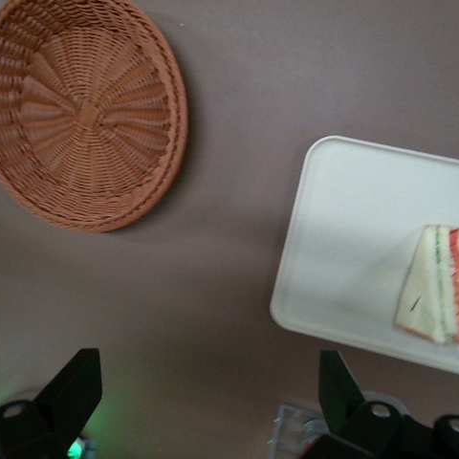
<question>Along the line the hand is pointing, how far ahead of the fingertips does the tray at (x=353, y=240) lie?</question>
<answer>Roughly 32cm.</answer>
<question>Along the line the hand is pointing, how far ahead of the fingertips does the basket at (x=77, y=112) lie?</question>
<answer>Roughly 36cm.</answer>
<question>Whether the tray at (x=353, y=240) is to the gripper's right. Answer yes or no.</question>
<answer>yes</answer>
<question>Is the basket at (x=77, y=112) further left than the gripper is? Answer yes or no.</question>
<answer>yes</answer>
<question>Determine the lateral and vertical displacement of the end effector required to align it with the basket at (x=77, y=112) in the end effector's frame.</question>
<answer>Left: 20cm and up: 16cm.</answer>
